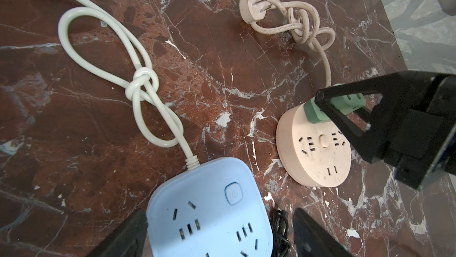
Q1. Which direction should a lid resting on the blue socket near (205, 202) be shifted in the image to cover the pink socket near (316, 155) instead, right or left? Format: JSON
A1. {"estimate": "right"}

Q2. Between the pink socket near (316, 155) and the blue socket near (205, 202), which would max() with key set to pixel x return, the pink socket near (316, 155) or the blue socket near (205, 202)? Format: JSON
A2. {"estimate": "the pink socket"}

